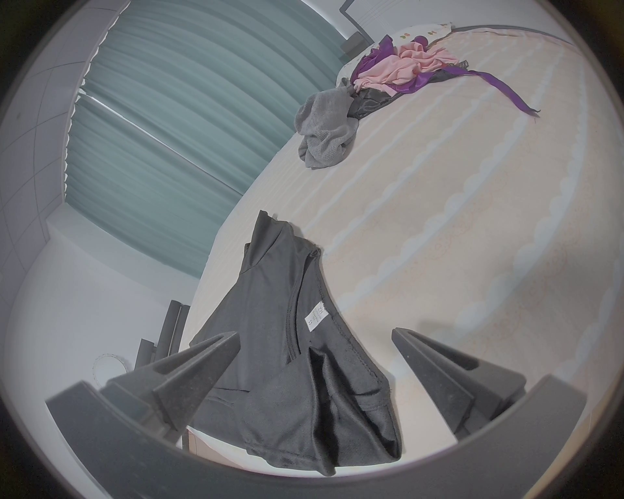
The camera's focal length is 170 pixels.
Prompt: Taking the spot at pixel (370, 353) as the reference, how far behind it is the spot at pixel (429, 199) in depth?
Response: 2.1 cm

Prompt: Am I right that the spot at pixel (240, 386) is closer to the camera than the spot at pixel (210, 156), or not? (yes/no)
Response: yes

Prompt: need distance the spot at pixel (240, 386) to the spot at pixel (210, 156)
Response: 173.8 cm

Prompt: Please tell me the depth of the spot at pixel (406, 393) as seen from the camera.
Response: 8.7 cm

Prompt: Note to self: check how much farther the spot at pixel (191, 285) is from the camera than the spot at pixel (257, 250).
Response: 190.7 cm

